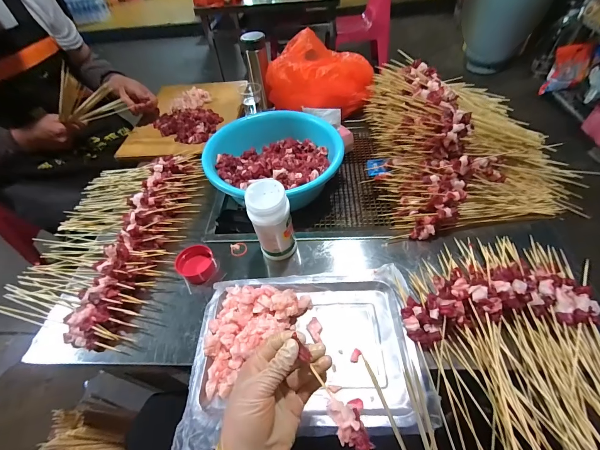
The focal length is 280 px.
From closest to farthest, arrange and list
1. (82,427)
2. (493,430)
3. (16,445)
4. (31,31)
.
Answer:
(493,430) → (82,427) → (31,31) → (16,445)

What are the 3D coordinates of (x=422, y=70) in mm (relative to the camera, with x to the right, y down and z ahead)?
(267, -338, 620)

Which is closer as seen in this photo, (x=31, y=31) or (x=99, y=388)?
(x=31, y=31)

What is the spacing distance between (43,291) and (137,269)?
0.178 metres

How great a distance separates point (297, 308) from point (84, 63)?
3.452 feet

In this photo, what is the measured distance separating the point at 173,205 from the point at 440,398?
584 millimetres

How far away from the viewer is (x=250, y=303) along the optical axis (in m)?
0.442

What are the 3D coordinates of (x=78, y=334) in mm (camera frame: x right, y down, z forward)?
(-340, 168, 437)

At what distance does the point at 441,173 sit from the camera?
1.722 feet

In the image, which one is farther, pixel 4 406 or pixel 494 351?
pixel 4 406

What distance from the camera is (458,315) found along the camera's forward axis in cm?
38.5

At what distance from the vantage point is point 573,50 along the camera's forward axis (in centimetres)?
153.0

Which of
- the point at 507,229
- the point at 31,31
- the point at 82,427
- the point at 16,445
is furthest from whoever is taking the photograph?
the point at 16,445

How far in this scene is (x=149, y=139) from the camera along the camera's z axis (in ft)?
2.563

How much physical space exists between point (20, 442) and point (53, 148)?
0.913 meters

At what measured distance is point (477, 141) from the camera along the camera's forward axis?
1.769 ft

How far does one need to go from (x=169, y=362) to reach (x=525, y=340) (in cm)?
50.1

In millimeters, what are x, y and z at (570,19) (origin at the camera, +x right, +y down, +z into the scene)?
(1563, -1189, 1638)

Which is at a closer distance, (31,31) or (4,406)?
(31,31)

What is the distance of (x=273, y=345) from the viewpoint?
0.939 feet

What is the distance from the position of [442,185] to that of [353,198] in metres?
0.304

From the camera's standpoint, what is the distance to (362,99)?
2.590 feet

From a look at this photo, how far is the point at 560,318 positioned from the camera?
1.275 feet
